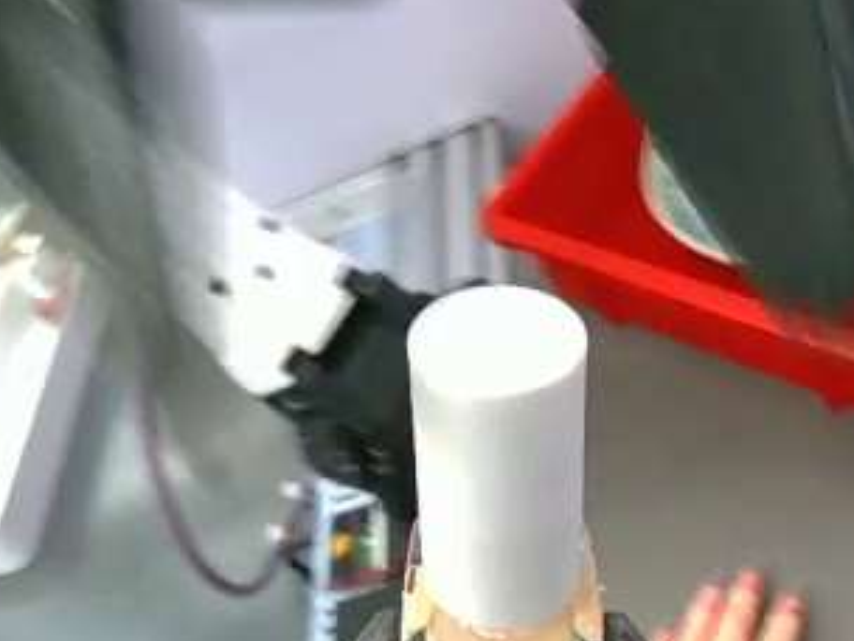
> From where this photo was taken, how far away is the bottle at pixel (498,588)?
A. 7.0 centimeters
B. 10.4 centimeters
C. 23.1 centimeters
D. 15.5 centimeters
B
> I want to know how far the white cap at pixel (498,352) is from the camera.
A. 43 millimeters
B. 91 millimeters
B
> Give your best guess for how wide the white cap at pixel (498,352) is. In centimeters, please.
1.4 centimeters.
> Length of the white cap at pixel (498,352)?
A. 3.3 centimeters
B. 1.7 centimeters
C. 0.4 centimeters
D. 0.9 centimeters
A
